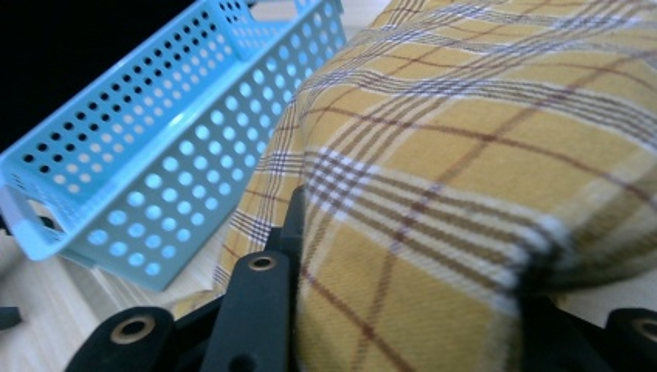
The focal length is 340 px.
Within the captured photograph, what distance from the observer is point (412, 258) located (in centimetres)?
6.1

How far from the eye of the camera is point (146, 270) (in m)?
0.230

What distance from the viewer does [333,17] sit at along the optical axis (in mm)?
289

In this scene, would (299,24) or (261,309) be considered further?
(299,24)

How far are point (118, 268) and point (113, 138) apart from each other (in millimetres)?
209

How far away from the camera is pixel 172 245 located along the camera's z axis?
240 millimetres

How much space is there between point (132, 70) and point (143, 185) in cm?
22.3

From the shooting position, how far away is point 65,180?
1.124 feet

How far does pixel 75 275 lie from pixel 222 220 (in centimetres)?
15.3

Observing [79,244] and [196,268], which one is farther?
[196,268]

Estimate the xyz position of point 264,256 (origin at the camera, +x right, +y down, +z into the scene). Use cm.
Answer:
(-1.6, 1.8, 8.5)

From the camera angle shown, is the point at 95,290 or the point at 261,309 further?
the point at 95,290

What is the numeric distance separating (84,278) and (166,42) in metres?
0.263

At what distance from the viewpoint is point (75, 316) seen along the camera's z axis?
10.47 inches

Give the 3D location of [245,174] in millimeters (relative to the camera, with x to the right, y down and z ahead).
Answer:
(-65, -10, 270)

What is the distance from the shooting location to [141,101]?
0.377 meters

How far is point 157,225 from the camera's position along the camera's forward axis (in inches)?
8.87

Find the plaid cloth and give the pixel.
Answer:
(464,186)
